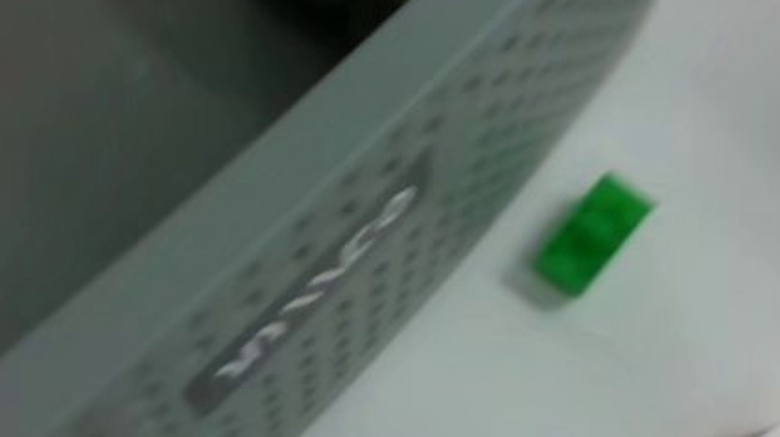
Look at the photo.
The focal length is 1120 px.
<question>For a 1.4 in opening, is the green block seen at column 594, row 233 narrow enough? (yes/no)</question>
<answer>Yes</answer>
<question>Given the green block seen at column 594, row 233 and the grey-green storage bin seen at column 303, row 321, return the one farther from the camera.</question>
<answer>The green block</answer>
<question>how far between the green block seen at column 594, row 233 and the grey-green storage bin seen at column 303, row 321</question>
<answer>Approximately 5.0 in</answer>
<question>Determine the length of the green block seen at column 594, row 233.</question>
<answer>Approximately 1.4 in</answer>
